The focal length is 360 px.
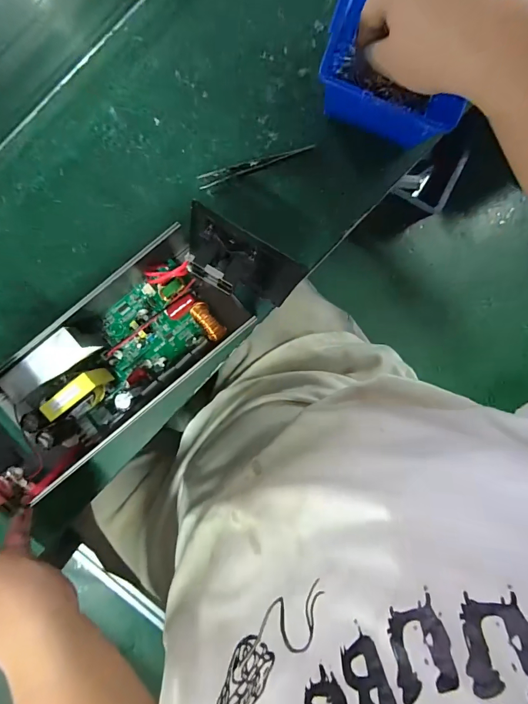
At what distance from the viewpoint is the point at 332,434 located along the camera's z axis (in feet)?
1.025

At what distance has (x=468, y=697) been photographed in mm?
146

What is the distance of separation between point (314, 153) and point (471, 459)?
0.985ft

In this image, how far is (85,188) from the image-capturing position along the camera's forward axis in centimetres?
34.0

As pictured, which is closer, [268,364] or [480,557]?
[480,557]

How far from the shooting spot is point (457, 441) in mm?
241

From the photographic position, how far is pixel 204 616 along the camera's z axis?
28.2 cm

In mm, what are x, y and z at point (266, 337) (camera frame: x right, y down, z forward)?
(3, -21, 501)

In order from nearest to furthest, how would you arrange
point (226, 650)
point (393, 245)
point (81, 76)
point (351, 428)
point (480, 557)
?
point (480, 557) → point (226, 650) → point (351, 428) → point (81, 76) → point (393, 245)

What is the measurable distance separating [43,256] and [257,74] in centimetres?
26.8

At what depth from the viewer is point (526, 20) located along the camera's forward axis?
0.220 m

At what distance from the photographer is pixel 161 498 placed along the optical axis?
1.604 feet

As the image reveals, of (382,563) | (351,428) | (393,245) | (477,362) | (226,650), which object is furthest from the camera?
(393,245)

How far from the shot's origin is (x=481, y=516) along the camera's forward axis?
0.639 ft

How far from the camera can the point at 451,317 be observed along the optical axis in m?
1.091

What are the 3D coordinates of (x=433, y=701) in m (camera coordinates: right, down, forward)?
(0.070, 0.145, 0.151)

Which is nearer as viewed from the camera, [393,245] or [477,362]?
[477,362]

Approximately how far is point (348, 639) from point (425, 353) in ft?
3.593

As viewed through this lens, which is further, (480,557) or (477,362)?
(477,362)

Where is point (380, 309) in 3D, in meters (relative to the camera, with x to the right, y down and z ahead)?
(0.396, -0.145, 1.241)

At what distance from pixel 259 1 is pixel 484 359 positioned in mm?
998

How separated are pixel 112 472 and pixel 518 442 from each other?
0.336m

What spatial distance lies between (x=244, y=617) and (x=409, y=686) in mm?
127
